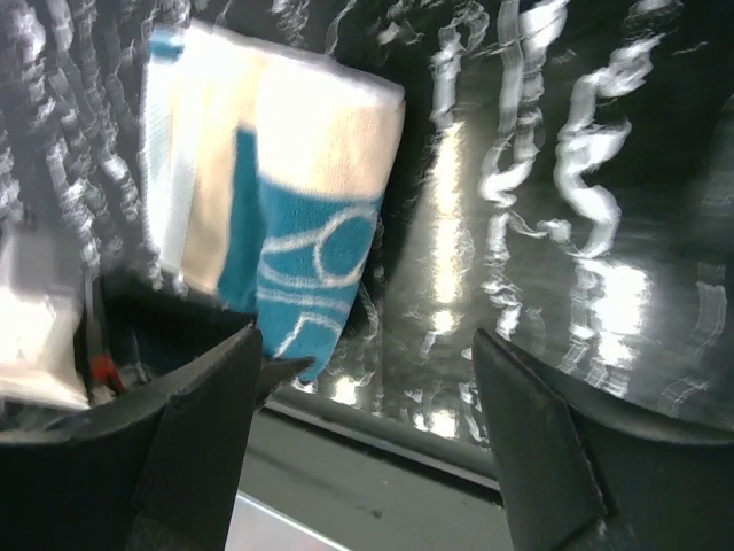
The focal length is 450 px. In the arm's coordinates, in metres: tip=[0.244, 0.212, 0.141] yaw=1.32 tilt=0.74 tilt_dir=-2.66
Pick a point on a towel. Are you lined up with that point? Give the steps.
Towel: at (289, 161)
Spot straight below the gripper: (489, 246)
Gap right in the image ≈ -0.091 m
Gap up in the image ≈ 0.049 m
Image right, in the arm's axes = (cos(yaw), sin(yaw)) = (cos(1.32), sin(1.32)) = (0.248, 0.969)
Image up, in the arm's axes = (-sin(yaw), cos(yaw)) = (-0.969, 0.248)
Move = gap right * image right + gap up * image up = -0.091 * (0.248, 0.969) + 0.049 * (-0.969, 0.248) = (-0.070, -0.076) m
New position = tip + move = (0.244, 0.212) + (-0.070, -0.076) = (0.174, 0.136) m
Distance to move = sqrt((-0.070)^2 + (-0.076)^2) = 0.103 m
Lined up (within 0.02 m)? 0.103 >= 0.02, so no
